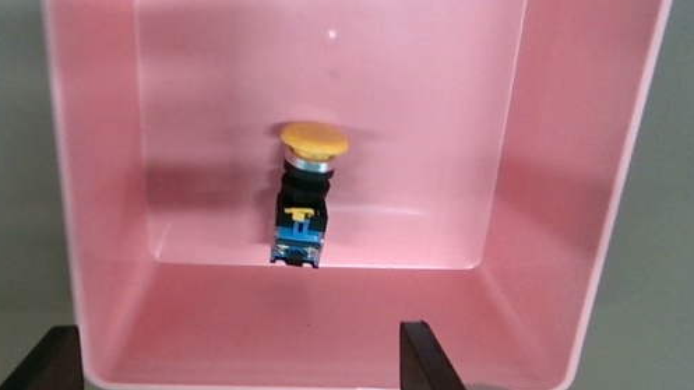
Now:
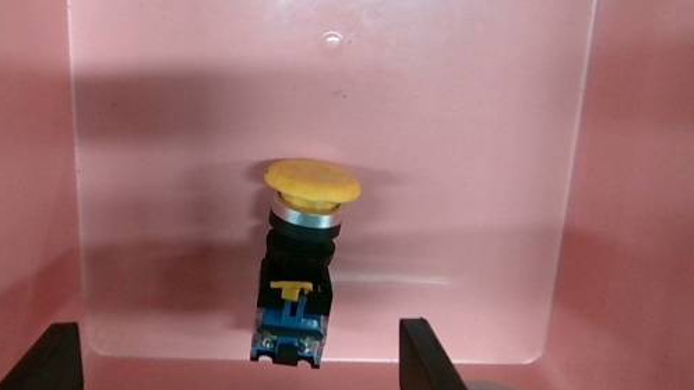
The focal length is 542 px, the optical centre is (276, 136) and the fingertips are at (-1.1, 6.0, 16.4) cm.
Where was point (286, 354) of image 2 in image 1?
[295, 258]
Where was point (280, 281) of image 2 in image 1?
[291, 207]
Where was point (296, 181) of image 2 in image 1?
[303, 139]
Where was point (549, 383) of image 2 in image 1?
[484, 282]
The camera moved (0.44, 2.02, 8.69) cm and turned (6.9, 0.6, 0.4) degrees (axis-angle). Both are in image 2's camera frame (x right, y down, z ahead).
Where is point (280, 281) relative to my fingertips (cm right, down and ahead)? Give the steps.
Same point in image 1: (291, 207)
Lens distortion: small
Corrected for the turn = (291, 207) rotated by (-6.9, -0.6, -0.4) degrees = (286, 275)
Shift in x = 286 - 280 = 6 px, too small to triangulate
Depth by eye ≈ 20.9 cm
Right of the camera = (x - centre x) × depth / focal length = (280 - 276) × 20.9 / 542 = 0.2 cm
Down from the camera = (y - centre y) × depth / focal length = (281 - 136) × 20.9 / 542 = 5.6 cm
Offset = (right, down, depth) - fingertips = (0.2, 5.6, 20.9) - (-1.1, 6.0, 16.4) = (1.3, -0.4, 4.5) cm
Would the fingertips close on that exact spot? no
